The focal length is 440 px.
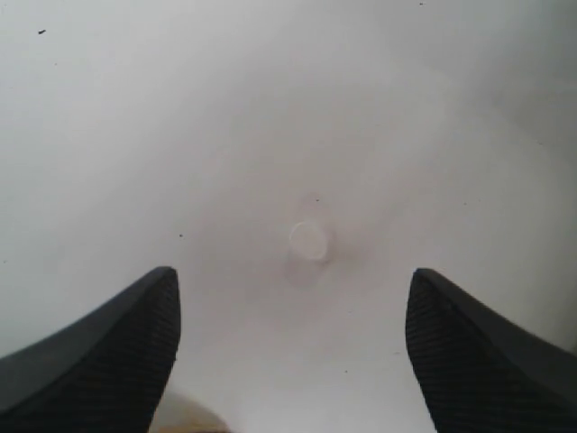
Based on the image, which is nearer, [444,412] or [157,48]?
[444,412]

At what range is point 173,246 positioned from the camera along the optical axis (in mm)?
253

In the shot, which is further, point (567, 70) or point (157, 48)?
point (157, 48)

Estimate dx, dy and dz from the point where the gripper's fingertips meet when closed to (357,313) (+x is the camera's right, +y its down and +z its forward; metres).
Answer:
(0.035, 0.026, 0.113)

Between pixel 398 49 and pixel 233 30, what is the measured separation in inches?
3.79

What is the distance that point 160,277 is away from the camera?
10.7 cm

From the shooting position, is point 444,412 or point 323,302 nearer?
point 444,412

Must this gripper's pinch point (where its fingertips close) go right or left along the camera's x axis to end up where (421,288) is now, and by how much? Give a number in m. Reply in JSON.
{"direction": "right", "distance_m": 0.031}

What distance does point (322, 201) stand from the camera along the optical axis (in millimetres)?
244

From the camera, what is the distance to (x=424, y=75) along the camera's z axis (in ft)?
0.802

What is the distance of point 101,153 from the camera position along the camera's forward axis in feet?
0.876

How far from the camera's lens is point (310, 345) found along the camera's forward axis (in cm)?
23.5

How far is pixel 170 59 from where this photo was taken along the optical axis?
26.9 centimetres

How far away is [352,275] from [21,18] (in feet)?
0.868

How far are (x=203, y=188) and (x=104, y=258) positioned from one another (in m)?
0.070

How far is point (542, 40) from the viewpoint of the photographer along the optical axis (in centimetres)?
23.7

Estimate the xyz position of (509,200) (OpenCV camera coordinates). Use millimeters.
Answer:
(114, 1, 229)

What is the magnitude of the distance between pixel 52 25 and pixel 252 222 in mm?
182

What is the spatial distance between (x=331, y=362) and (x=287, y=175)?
102 millimetres

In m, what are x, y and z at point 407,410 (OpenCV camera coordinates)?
(0.060, 0.105, 0.223)

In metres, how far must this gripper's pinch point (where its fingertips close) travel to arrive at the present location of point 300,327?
0.122

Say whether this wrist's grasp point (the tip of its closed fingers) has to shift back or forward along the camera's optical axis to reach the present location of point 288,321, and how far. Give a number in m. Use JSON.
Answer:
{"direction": "forward", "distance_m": 0.118}

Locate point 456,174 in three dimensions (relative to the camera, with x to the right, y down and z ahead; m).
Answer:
(0.089, -0.013, 0.235)

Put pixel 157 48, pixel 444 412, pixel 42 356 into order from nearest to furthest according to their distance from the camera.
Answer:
1. pixel 42 356
2. pixel 444 412
3. pixel 157 48

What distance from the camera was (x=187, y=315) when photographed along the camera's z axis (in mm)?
247

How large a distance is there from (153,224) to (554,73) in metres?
0.231

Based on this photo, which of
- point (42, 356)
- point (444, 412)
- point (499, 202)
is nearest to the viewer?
point (42, 356)
